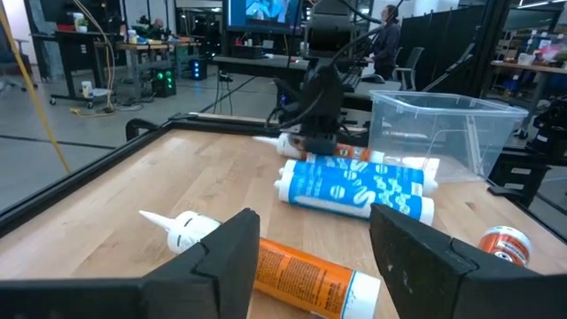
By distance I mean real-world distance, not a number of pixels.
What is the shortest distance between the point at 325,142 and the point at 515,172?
0.553m

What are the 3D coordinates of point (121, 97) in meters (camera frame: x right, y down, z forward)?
(-2.363, -0.937, 4.096)

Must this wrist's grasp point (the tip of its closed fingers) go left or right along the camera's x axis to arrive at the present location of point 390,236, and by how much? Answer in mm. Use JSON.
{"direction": "right", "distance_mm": 22}

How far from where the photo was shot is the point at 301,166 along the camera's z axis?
439 mm

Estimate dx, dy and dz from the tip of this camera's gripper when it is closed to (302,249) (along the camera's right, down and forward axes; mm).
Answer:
(10, 88, 242)

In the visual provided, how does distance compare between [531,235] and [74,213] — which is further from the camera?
[531,235]

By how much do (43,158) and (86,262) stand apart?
2838 millimetres

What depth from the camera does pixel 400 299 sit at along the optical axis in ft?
0.272

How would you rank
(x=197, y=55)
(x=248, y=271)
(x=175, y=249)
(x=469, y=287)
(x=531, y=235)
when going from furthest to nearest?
(x=197, y=55), (x=531, y=235), (x=175, y=249), (x=248, y=271), (x=469, y=287)

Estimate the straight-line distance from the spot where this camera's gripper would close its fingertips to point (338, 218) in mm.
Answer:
324

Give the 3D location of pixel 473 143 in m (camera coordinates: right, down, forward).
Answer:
(0.354, -0.034, 0.537)

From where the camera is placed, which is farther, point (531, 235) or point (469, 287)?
point (531, 235)

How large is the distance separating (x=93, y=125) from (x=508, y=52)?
5.241 m

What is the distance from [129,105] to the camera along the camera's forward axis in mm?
3997

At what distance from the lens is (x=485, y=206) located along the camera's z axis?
0.488 metres

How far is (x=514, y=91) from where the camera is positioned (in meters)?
3.813

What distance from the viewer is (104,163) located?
49.1 cm

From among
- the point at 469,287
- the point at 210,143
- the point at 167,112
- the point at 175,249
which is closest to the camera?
the point at 469,287

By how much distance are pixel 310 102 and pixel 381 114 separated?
0.708ft

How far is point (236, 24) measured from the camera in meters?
1.211

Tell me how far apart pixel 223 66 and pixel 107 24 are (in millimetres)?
3651

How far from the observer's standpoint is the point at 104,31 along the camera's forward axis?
3.810 meters

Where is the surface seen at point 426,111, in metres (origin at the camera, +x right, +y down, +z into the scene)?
(0.240, -0.087, 0.487)

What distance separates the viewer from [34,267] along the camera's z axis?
28.8 centimetres

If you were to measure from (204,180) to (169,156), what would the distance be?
0.123m

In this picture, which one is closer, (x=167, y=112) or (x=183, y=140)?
(x=183, y=140)

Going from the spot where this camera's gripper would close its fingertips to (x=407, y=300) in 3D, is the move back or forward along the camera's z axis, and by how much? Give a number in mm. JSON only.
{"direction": "back", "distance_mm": 31}
